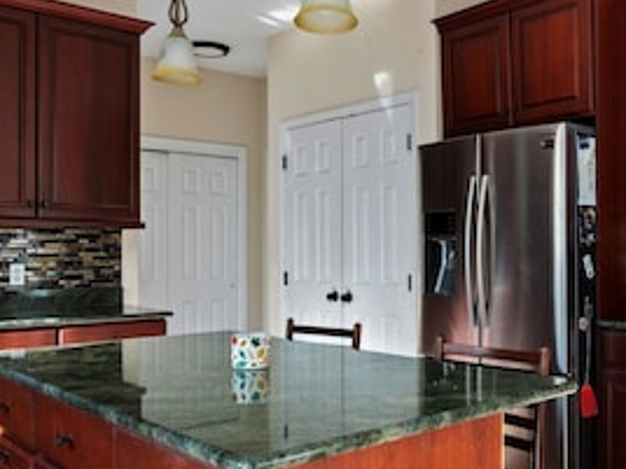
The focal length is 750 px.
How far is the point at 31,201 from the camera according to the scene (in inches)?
151

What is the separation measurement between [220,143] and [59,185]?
2.43 m

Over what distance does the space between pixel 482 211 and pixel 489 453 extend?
1.97 metres

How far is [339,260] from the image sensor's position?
4.56 m

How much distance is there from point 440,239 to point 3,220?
2086 mm

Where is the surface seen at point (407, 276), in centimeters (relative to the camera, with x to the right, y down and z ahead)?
(53, 23, 407)

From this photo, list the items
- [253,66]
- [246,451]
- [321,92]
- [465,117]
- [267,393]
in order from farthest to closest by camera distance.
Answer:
[253,66] > [321,92] > [465,117] > [267,393] > [246,451]

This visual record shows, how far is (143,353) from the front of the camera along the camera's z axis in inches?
90.6

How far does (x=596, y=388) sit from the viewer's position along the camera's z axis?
3.13 m

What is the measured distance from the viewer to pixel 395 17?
13.8ft

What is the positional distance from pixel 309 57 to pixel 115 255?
67.3 inches

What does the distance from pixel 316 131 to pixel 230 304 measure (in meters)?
2.07

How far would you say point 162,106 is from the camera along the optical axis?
5932mm

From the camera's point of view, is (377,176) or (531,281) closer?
(531,281)

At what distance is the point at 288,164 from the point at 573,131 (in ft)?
7.43

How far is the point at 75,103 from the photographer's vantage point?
3.98 m

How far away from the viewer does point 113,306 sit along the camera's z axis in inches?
167

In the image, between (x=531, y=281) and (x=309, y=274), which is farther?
(x=309, y=274)

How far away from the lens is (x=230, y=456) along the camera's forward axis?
1.17 m

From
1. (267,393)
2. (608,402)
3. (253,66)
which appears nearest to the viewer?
(267,393)

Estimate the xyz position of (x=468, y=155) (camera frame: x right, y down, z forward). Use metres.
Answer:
(0.75, -0.38, 3.50)

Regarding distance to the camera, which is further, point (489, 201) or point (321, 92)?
point (321, 92)

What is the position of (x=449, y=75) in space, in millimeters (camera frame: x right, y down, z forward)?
(733, -843, 3895)
